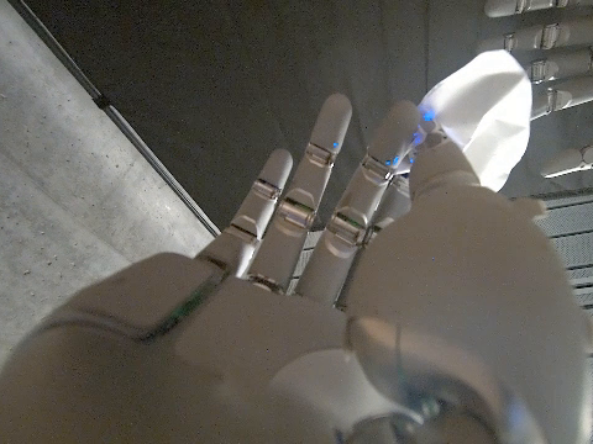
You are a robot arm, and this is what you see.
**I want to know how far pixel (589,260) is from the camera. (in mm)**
1201 millimeters

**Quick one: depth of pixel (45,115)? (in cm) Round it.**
69 centimeters

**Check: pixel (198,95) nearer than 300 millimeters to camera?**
no

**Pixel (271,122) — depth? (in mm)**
719 millimeters

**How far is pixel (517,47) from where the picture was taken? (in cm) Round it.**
23 centimeters

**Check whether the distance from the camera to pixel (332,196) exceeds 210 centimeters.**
no

